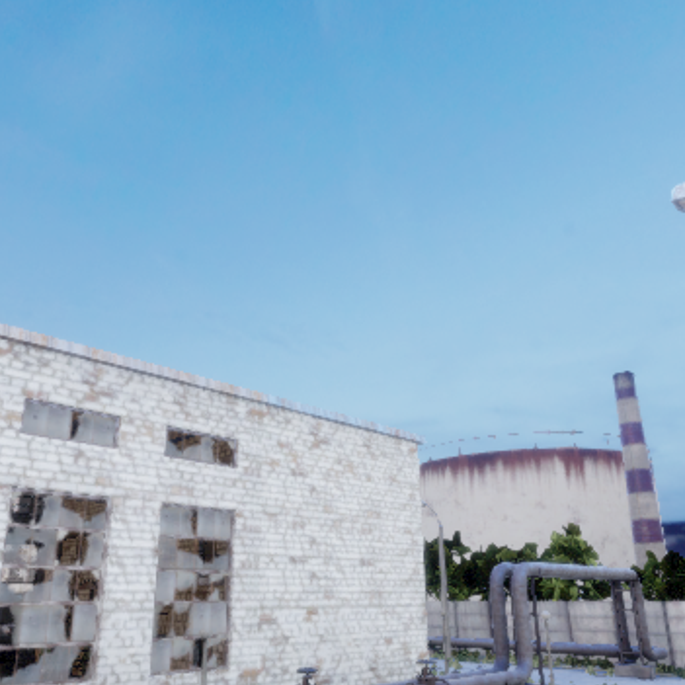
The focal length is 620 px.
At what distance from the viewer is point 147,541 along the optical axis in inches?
728

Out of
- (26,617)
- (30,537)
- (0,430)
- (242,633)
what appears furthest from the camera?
(26,617)

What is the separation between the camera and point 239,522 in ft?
69.2

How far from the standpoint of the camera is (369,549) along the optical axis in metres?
25.2

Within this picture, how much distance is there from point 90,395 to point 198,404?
381cm

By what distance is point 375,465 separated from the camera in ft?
88.5

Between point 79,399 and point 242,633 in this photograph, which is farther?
point 242,633

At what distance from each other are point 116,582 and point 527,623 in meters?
16.0

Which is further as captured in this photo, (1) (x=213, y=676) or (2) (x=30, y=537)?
(2) (x=30, y=537)

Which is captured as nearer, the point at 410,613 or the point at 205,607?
the point at 205,607

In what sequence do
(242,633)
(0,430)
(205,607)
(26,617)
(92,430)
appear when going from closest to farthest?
(0,430)
(242,633)
(205,607)
(92,430)
(26,617)

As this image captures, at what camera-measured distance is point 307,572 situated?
22513mm

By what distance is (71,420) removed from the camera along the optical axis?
2368cm

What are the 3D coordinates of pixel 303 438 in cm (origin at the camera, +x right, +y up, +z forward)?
(-161, -397, 2442)

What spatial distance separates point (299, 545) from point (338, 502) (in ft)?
9.06

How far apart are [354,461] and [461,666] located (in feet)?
56.2

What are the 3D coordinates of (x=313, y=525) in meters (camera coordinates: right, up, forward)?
(-1.18, -7.24, 23.42)

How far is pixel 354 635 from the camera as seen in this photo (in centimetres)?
2322

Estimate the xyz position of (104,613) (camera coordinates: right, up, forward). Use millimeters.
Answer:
(-6857, -7868, 16896)

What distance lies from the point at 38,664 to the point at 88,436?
42.4 feet

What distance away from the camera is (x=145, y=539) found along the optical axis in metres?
18.5

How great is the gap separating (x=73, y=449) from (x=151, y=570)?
4.38 metres

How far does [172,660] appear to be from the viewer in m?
22.8
